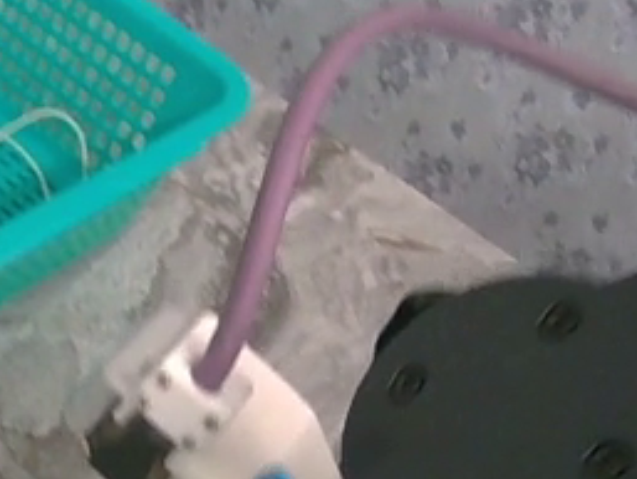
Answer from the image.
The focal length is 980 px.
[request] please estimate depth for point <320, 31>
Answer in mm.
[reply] Depth: 745 mm.
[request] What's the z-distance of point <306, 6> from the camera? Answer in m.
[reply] Approximately 0.743 m.
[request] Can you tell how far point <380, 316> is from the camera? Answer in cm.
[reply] Looks like 57.4 cm.
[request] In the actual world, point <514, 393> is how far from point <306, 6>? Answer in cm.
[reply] 61.3 cm
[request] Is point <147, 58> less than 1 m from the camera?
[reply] yes
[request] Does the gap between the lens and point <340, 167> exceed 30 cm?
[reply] yes
